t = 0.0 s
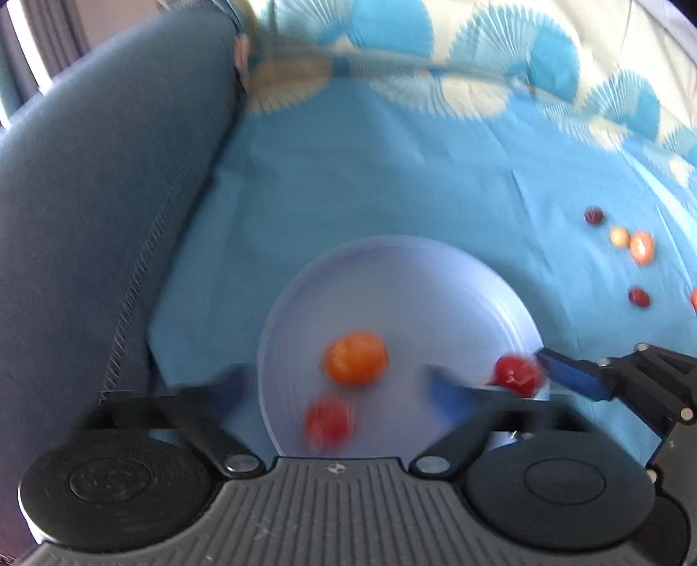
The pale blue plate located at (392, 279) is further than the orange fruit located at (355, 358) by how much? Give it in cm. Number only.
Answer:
4.8
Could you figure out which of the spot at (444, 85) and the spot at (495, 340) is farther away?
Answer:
spot at (444, 85)
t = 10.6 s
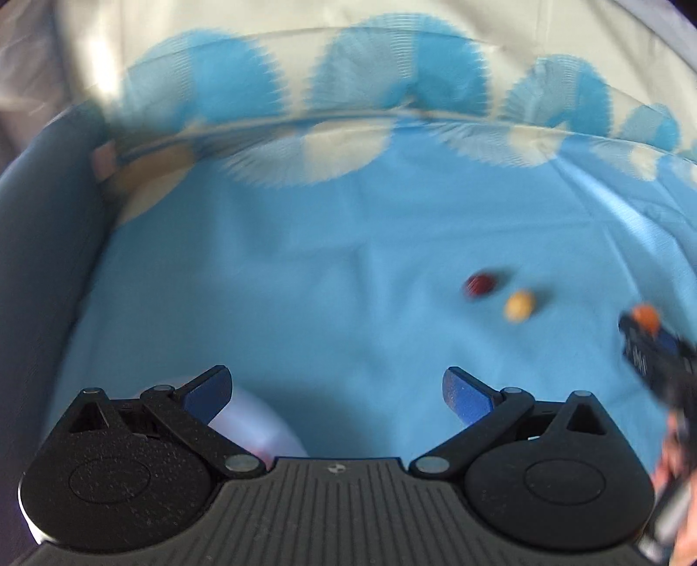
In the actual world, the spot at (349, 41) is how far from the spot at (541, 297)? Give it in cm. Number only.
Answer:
37.9
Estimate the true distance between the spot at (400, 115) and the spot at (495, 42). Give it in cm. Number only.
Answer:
19.2
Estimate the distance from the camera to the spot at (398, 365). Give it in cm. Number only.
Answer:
25.2
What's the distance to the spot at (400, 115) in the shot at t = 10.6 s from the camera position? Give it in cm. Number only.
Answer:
40.3
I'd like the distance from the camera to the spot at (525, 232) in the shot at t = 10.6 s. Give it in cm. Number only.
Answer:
31.4
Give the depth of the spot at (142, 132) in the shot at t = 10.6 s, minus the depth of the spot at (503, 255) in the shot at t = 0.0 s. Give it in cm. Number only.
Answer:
9.6
